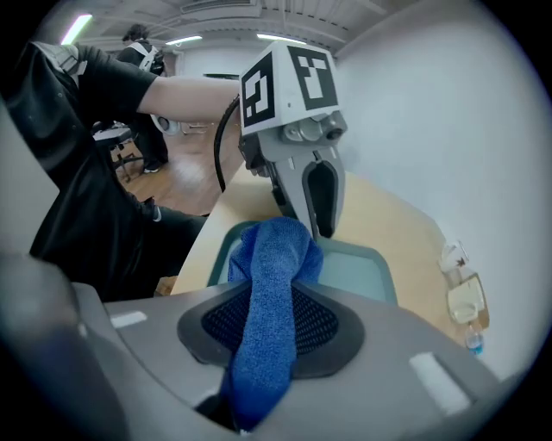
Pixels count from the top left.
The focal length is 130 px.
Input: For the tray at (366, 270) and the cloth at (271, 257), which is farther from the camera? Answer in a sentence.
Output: Comparing the tray at (366, 270) with the cloth at (271, 257), the object at greater depth is the tray.
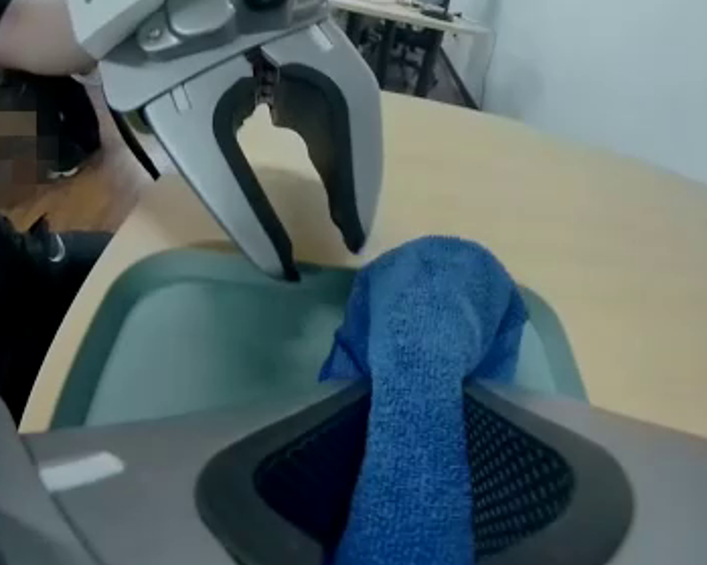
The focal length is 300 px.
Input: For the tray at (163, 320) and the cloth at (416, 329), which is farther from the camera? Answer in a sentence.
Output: Comparing the tray at (163, 320) with the cloth at (416, 329), the object at greater depth is the tray.
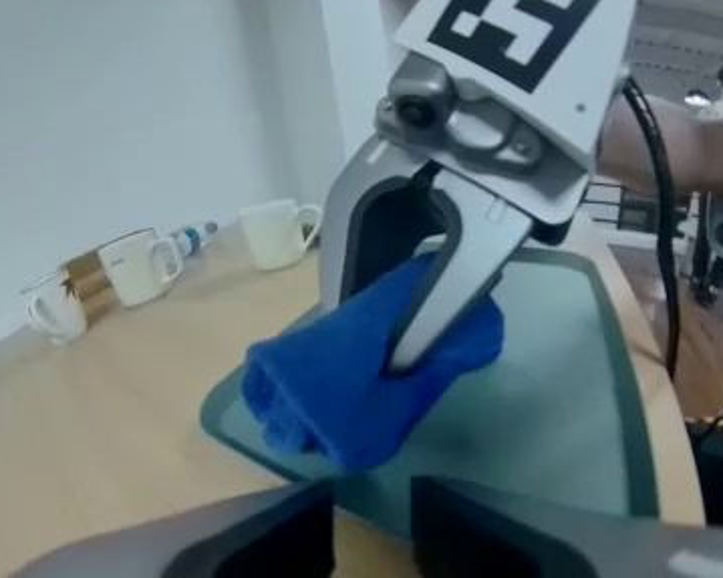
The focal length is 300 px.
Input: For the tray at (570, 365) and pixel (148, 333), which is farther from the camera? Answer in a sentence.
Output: Comparing the tray at (570, 365) with pixel (148, 333), the object at greater depth is pixel (148, 333).
